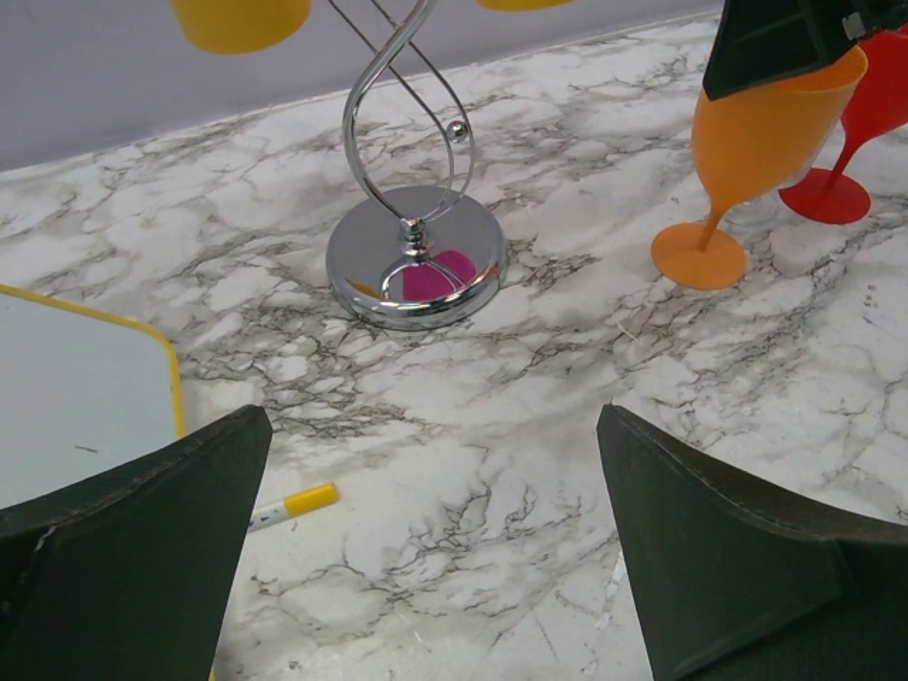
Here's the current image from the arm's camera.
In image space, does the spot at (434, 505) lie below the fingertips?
yes

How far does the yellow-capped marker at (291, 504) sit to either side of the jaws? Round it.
left by 9 cm

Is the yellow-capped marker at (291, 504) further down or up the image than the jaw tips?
down

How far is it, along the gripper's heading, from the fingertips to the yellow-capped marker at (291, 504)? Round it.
6 cm

